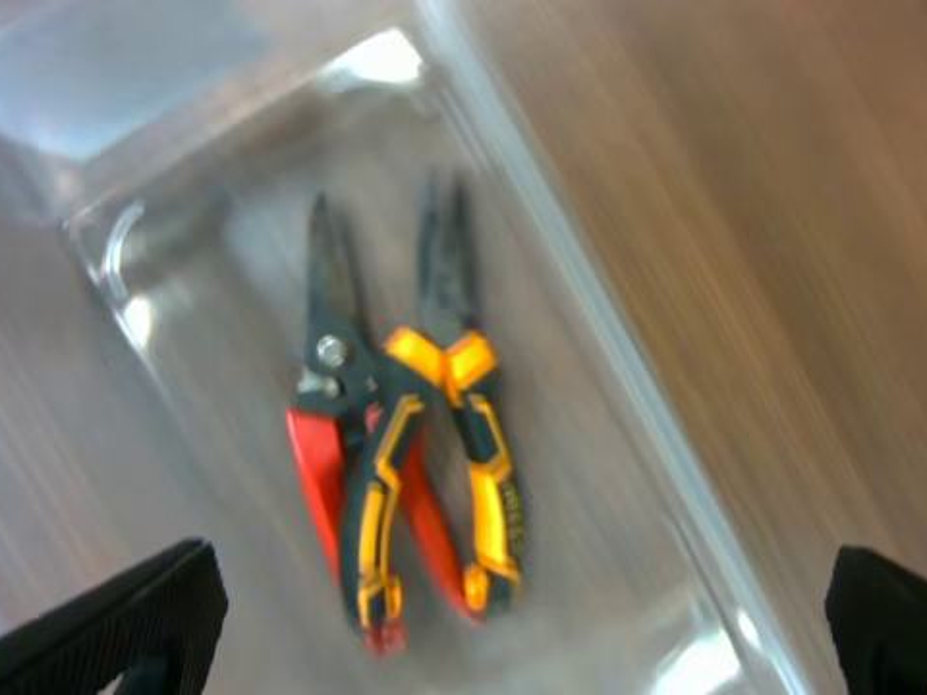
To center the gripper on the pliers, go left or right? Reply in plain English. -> I'm going with left.
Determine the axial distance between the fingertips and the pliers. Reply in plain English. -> 0.131 m.
